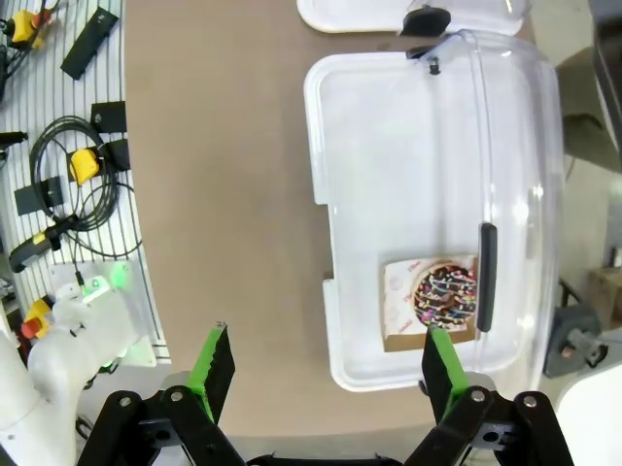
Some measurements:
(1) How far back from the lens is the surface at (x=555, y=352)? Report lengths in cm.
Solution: Approximately 104.1 cm
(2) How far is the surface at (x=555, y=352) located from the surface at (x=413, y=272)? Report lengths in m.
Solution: Approximately 1.040 m
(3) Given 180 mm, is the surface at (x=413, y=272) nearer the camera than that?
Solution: No
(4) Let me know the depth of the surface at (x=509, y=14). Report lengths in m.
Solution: Approximately 0.353 m
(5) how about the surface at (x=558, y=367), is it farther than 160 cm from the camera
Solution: No
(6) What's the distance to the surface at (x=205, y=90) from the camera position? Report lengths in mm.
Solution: Approximately 416 mm
